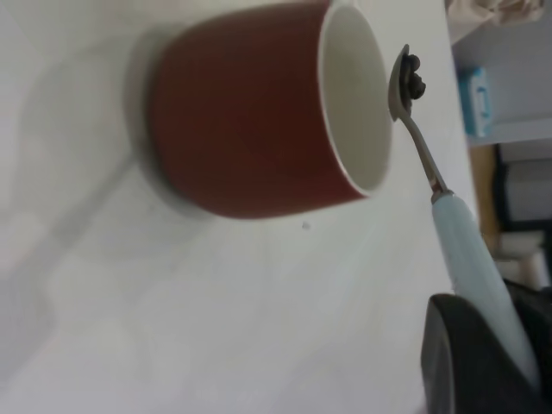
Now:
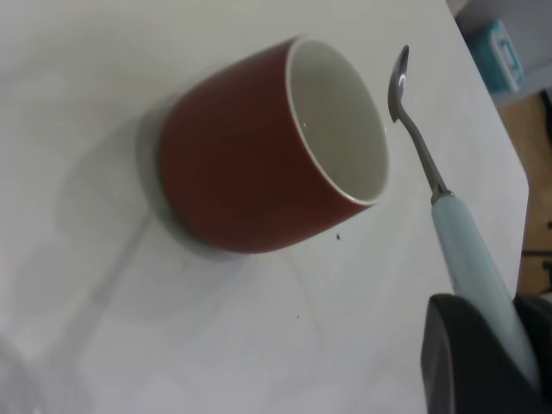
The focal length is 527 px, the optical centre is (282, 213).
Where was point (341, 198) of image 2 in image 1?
[344, 180]
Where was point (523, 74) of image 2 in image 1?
[491, 123]
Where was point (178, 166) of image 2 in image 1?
[174, 100]
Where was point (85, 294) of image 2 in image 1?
[37, 211]
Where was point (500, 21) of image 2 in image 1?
[483, 69]
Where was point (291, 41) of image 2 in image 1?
[330, 2]
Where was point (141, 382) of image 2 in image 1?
[75, 324]
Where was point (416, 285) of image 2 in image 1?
[363, 294]
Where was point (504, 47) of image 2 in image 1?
[481, 94]
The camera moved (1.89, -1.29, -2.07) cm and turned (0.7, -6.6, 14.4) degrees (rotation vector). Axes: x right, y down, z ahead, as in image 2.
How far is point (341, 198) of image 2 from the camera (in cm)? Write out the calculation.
Match in image 1: (344, 180)
Lens distortion: small
Without the rotation = (344, 180) rotated by (-0.7, 6.6, -14.4) degrees = (396, 163)
Disparity in x = 396 - 341 = 55 px
Pixels from centre = 396 - 282 = 114 px
Depth = (focal length * move right - pixels from centre * move ahead) / disparity = (527 * 1.89 - 114 * (-2.07)) / 55 = (996.03 - (-235.98)) / 55 = 1232.01 / 55 = 22.4 cm
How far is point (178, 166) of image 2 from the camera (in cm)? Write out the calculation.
Match in image 1: (174, 100)
Lens distortion: small
Without the rotation = (174, 100) rotated by (-0.7, 6.6, -14.4) degrees = (212, 131)
Disparity in y = 131 - 166 = -35 px
Pixels from centre = 131 - 213 = -82 px
Depth = (focal length * move down - pixels from centre * move ahead) / disparity = (527 * (-1.29) - (-82) * (-2.07)) / (-35) = (-679.83 - 169.74) / (-35) = -849.57 / (-35) = 24.3 cm
